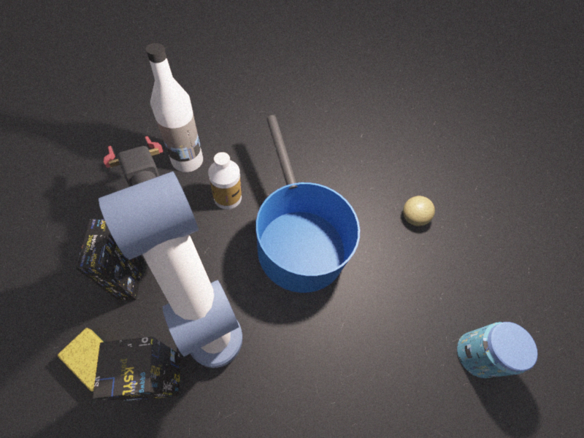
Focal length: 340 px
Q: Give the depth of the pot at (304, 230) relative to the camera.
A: Somewhere near 778 mm.
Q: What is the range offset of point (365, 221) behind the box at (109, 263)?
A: 254 mm.
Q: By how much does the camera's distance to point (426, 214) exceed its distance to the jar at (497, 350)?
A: Something like 185 mm.
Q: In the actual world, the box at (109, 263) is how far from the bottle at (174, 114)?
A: ~306 mm
